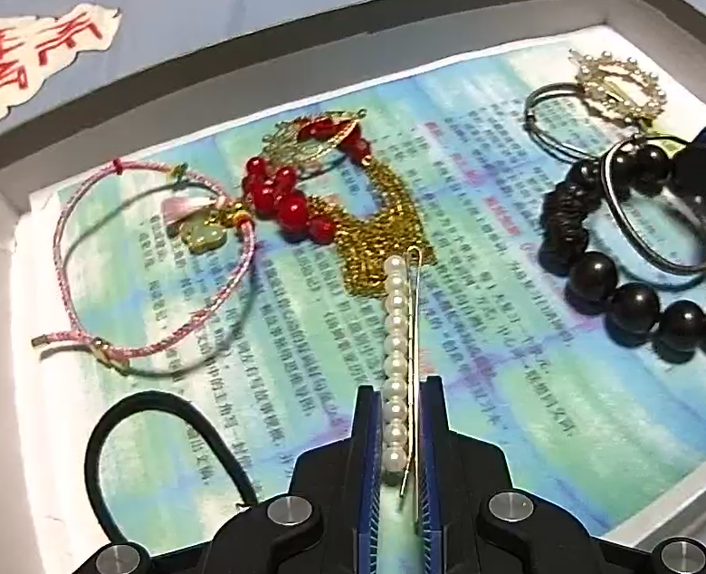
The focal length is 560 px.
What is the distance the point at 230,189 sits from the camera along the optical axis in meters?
0.183

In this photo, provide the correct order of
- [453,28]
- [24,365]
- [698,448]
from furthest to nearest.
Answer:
[453,28] > [24,365] > [698,448]

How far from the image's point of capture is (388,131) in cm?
19.6

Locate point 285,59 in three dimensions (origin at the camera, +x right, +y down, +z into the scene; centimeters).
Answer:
(-2.6, -8.4, 19.4)

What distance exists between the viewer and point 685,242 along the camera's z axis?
0.526 ft

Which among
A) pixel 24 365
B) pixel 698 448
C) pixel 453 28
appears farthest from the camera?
pixel 453 28

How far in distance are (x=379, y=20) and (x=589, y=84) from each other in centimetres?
9.1

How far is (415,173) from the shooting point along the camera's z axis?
0.184 m

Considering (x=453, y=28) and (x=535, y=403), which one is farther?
(x=453, y=28)

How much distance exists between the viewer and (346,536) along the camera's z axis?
0.076 metres

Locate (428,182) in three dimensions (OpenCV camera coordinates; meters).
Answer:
(0.025, -0.035, 0.181)

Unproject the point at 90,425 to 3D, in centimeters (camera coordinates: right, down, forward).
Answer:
(-7.2, 3.8, 13.8)

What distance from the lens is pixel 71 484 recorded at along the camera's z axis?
12.8 cm

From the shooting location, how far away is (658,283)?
0.152 m

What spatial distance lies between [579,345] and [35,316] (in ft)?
0.542

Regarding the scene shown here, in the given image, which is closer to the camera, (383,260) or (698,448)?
(698,448)

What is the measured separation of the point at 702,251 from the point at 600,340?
5.5 centimetres

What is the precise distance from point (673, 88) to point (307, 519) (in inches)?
9.11

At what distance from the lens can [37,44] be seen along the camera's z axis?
26.1cm

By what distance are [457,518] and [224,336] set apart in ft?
0.305

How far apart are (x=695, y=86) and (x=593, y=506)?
19.0cm

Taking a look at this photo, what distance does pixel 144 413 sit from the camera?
139mm

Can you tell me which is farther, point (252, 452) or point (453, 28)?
point (453, 28)
